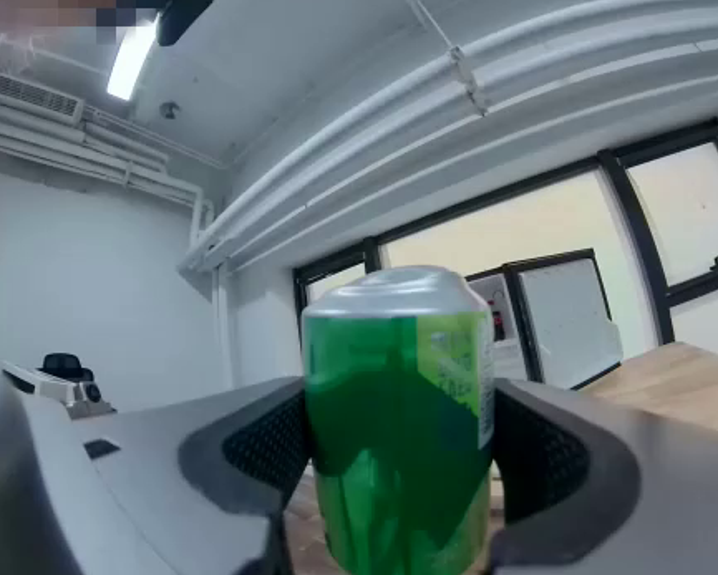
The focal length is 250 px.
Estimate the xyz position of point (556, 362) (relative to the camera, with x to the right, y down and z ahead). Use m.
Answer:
(0.572, 0.240, 0.595)

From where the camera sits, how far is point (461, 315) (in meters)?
0.064

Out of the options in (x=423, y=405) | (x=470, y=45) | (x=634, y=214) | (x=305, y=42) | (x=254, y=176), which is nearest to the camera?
(x=423, y=405)

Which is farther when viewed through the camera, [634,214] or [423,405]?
[634,214]

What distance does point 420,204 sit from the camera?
140.8cm

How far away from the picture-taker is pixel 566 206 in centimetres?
107.5

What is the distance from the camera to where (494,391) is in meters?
0.074

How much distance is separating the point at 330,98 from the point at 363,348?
2332 millimetres

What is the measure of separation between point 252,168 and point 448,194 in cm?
212.7

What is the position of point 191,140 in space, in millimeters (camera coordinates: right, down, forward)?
(-1900, -1532, 2284)

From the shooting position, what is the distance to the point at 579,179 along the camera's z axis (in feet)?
3.326

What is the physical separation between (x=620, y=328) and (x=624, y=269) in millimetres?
323

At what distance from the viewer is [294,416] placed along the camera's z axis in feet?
0.255

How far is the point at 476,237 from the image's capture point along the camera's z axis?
4.702 feet

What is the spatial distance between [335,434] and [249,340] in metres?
2.626

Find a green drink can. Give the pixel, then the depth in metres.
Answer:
(398,438), 0.063 metres

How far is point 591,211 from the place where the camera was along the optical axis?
981 millimetres

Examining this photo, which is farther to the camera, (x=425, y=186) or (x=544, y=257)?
(x=425, y=186)
